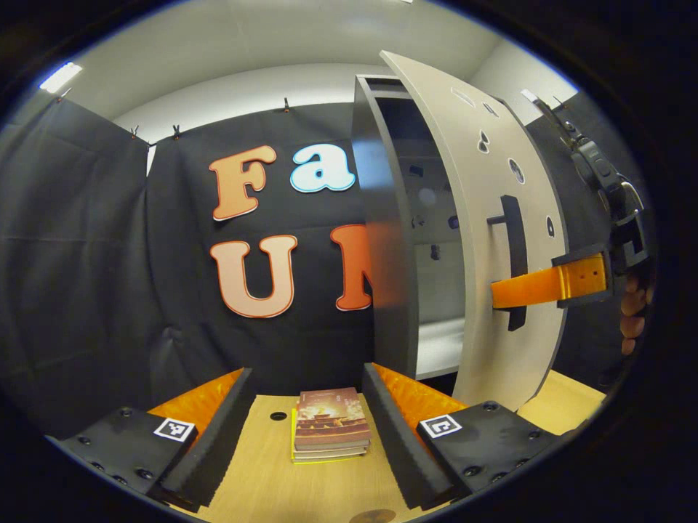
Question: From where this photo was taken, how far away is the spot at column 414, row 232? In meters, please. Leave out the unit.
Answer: 0.626

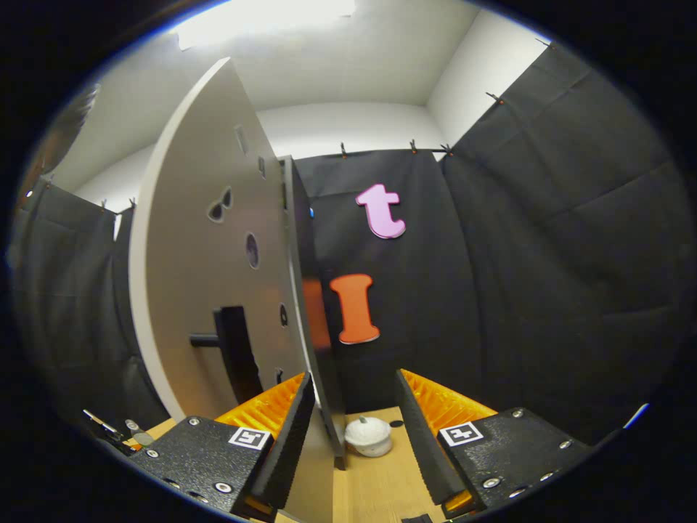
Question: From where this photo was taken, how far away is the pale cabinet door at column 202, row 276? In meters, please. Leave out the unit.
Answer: 0.140

